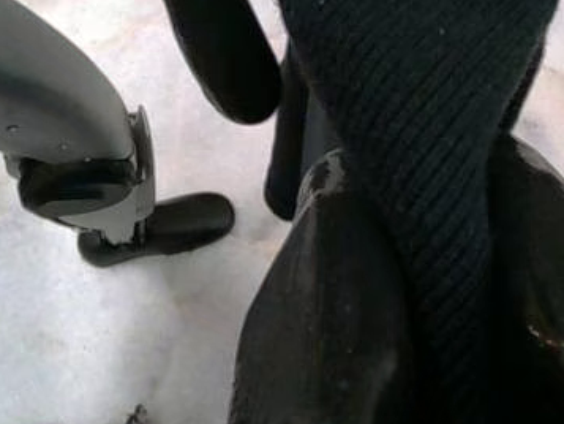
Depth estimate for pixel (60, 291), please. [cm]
78.7 centimetres.
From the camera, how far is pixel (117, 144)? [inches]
18.3 inches.
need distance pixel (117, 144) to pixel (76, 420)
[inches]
16.5 inches.
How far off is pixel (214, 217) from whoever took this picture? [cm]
78.1 centimetres.
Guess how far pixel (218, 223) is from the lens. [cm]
78.3 centimetres.
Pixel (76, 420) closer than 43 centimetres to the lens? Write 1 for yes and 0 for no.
0
